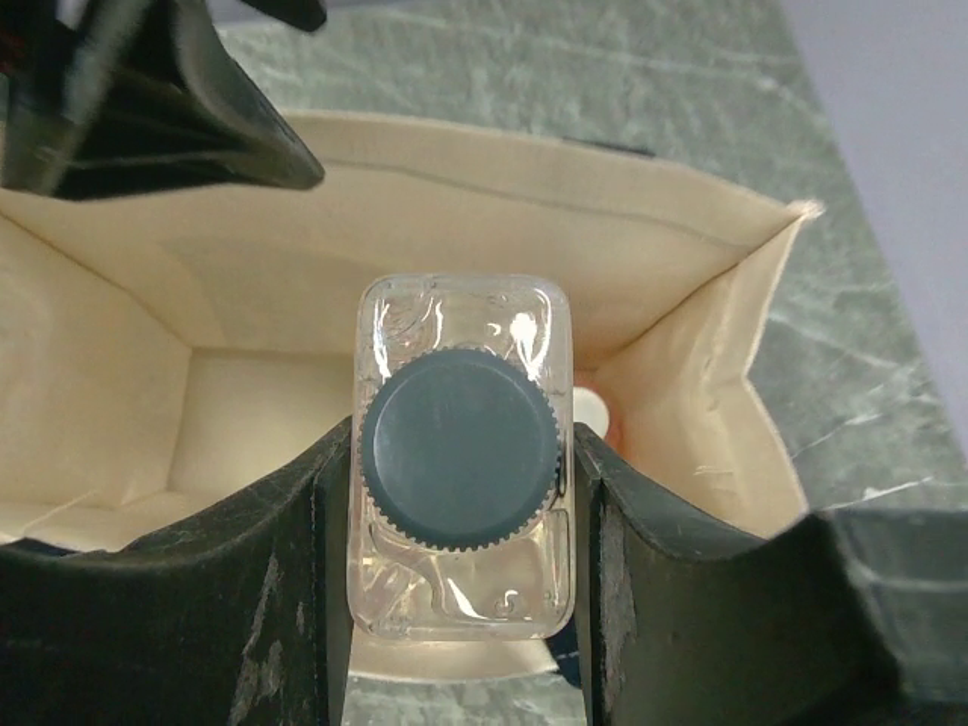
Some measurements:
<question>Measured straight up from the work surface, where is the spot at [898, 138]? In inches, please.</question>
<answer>2.0 inches</answer>
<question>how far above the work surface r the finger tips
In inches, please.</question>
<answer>11.6 inches</answer>
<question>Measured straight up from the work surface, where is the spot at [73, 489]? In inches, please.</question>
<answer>4.0 inches</answer>
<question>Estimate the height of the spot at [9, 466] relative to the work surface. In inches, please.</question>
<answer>5.9 inches</answer>
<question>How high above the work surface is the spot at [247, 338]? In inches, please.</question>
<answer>1.2 inches</answer>
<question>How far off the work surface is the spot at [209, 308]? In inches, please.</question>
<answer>2.8 inches</answer>
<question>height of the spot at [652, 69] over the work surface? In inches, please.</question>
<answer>0.0 inches</answer>
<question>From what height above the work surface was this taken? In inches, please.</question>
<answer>17.5 inches</answer>
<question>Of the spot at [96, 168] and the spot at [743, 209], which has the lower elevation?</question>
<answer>The spot at [743, 209]</answer>
